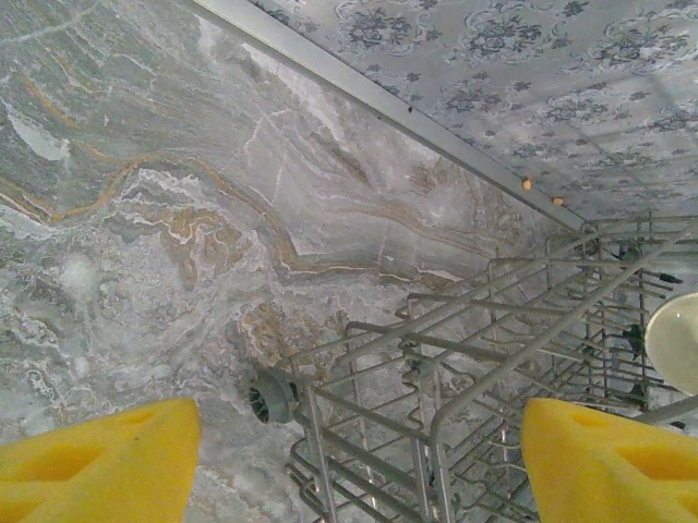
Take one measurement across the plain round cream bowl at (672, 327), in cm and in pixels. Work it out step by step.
Real span ≈ 8.3 cm
Edge pixels: (671, 299), (671, 385)
Span in pixels = 385 - 299 = 86 px
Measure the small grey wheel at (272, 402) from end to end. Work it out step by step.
Real span ≈ 3.1 cm
Edge pixels: (272, 368), (272, 422)
Span in pixels = 422 - 368 = 54 px
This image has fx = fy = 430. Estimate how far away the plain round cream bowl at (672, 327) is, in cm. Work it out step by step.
Distance = focal length * real span / span in pixels = 430 * 8.3 / 86 = 41.5 cm
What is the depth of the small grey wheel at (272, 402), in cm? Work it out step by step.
Distance = focal length * real span / span in pixels = 430 * 3.1 / 54 = 24.7 cm
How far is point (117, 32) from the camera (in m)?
0.228
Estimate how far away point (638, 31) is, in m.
0.262
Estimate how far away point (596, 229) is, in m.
0.550
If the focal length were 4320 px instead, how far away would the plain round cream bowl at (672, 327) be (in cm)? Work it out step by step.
Distance = focal length * real span / span in pixels = 4320 * 8.3 / 86 = 416.9 cm
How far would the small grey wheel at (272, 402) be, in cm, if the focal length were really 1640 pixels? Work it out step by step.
Distance = focal length * real span / span in pixels = 1640 * 3.1 / 54 = 94.1 cm
